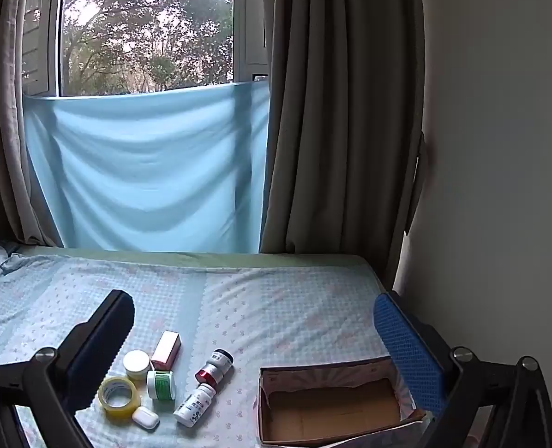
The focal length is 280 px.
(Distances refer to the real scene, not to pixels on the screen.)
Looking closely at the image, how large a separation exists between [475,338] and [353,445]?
1.501 feet

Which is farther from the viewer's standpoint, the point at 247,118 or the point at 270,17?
the point at 247,118

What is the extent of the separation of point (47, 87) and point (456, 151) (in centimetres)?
166.2

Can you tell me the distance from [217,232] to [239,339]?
64.9 centimetres

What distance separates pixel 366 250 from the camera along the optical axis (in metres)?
1.120

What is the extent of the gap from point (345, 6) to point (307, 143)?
510 mm

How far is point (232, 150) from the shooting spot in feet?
3.660

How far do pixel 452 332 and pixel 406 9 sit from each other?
106.8cm

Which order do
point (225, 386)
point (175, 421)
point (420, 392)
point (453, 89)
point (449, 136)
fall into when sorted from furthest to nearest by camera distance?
1. point (449, 136)
2. point (453, 89)
3. point (225, 386)
4. point (175, 421)
5. point (420, 392)

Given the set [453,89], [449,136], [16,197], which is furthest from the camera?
[16,197]

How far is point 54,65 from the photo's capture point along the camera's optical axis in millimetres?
841

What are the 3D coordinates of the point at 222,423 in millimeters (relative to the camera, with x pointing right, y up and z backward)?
(-104, -426, -486)

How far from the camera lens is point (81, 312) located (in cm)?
70.3

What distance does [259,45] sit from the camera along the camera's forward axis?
3.096 feet

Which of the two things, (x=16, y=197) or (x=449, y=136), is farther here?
(x=16, y=197)

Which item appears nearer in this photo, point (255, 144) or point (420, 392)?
point (420, 392)

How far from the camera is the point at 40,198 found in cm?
102.0

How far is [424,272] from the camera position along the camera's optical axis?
2.956 feet

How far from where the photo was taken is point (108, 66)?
0.927 m

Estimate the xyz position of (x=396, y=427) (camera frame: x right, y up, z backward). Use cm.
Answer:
(23.0, -37.3, -38.7)

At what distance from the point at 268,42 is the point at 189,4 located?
434 mm

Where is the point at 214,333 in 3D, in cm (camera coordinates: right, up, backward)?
(-16.3, -29.9, -72.0)

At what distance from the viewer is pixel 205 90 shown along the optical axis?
1002 mm
